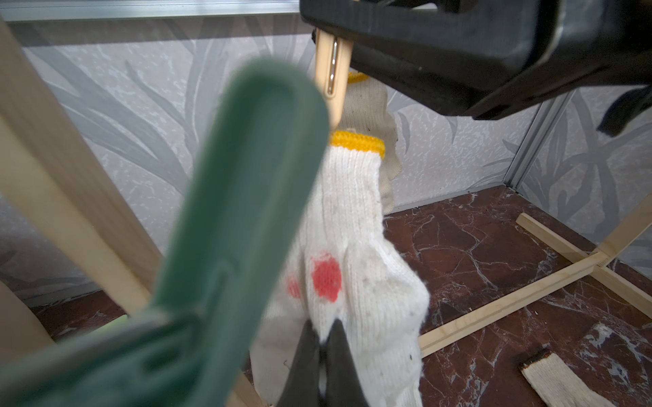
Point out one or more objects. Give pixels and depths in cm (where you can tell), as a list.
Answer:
- beige peg (331, 70): 9.4 cm
- red-spotted glove (357, 229)

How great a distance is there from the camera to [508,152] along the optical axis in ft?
2.06

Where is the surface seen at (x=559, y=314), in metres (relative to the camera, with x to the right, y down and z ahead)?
(0.379, 0.170, 0.368)

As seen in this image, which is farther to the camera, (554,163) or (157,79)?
(554,163)

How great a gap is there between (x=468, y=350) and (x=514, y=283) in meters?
0.17

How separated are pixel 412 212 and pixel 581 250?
0.31 m

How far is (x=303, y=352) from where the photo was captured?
0.247 ft

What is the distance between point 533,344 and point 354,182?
17.03 inches

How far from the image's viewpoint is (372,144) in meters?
0.10

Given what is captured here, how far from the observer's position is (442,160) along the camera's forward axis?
0.57m

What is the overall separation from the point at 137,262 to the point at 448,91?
0.495ft

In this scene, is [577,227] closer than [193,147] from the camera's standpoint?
No

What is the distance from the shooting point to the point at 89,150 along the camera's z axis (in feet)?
0.25

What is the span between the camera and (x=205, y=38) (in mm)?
304

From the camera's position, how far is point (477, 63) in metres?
0.07

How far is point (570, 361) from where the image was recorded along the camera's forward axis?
31.9cm

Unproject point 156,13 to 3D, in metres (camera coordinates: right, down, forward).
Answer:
(-0.190, -0.199, 0.256)

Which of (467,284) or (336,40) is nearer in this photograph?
(336,40)
